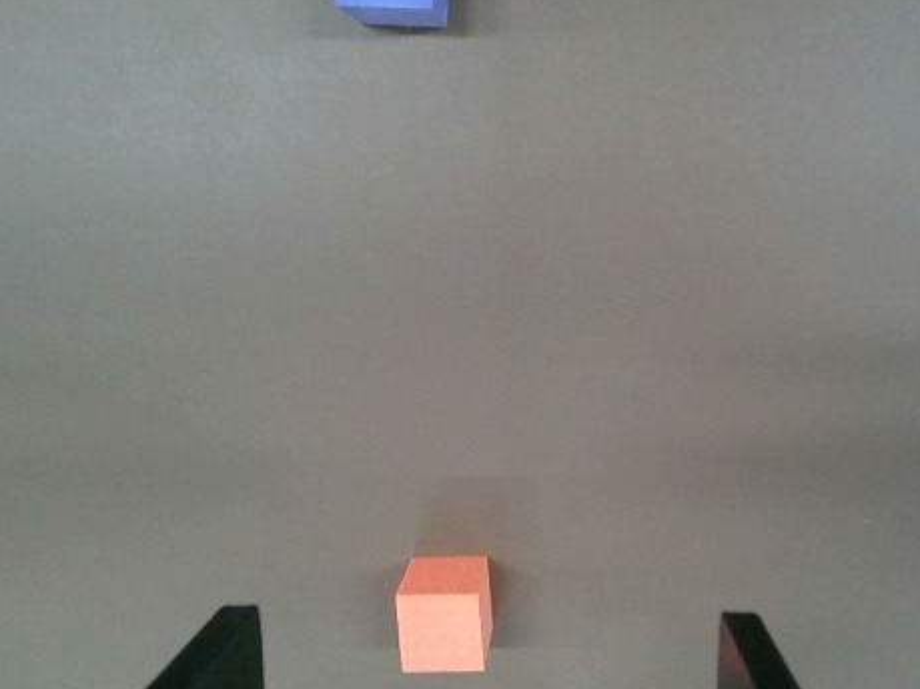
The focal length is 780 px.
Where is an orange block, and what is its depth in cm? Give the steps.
Pixel: (443, 595)
Edge pixels: (443, 557), (443, 671)
Span in the image = 671 - 557 = 114 px
Actual span ≈ 8.1 cm
Distance = focal length · actual span / span in the image = 780 · 8.1 / 114 = 55.4 cm
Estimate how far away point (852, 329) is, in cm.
55.4
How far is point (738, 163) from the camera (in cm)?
53.2
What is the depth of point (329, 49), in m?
0.522
